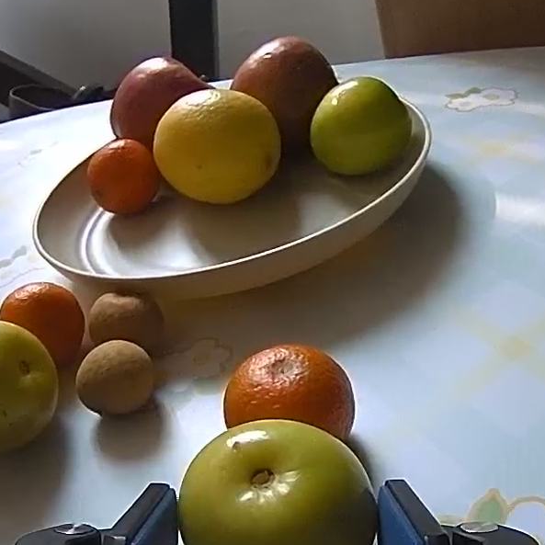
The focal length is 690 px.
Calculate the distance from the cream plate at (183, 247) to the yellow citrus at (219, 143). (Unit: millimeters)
50 mm

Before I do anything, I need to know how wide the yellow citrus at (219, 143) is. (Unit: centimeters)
5.9 cm

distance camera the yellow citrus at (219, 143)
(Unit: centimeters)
29.5 cm

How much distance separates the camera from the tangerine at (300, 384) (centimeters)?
18.9 cm

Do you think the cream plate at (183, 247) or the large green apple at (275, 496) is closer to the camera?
The large green apple

